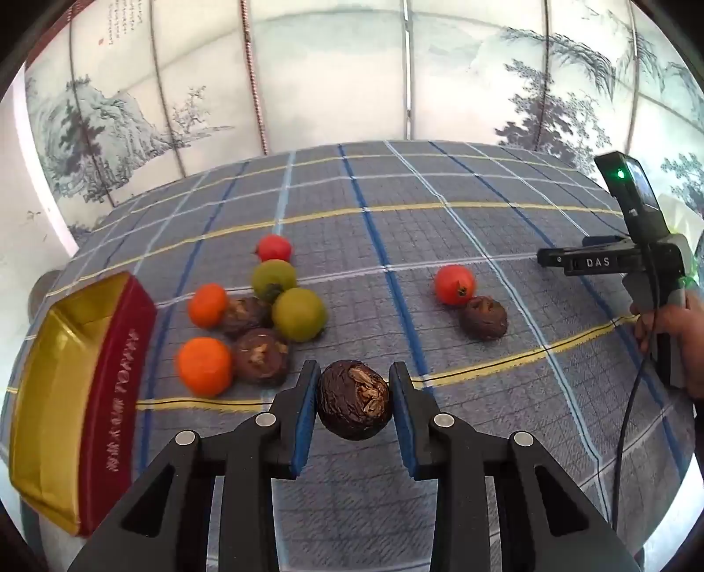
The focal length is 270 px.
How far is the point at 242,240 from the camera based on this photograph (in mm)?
288

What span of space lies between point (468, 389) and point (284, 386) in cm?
11.9

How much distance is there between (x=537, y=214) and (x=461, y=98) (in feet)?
2.192

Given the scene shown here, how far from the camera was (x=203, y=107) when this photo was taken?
69.9 cm

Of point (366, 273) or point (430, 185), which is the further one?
point (430, 185)

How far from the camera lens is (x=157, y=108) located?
0.694 meters

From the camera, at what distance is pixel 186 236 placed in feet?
1.033

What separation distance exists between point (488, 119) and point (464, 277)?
88.1 centimetres

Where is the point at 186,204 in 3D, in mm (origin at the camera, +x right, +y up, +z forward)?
(-296, 166, 396)

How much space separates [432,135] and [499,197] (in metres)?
0.627

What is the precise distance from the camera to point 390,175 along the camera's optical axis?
1.274 ft

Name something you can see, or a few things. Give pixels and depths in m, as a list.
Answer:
- dark wrinkled fruit (355, 400): 0.096 m
- red fruit (454, 284): 0.187 m
- counter (439, 229): 0.280 m

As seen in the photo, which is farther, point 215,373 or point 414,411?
point 215,373

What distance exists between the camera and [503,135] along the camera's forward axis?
72.8 centimetres

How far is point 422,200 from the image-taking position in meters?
0.324

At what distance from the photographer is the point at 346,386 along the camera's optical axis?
0.100m

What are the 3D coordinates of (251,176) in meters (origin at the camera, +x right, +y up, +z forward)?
(-0.189, 0.226, 0.442)

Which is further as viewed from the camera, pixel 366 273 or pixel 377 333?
pixel 366 273
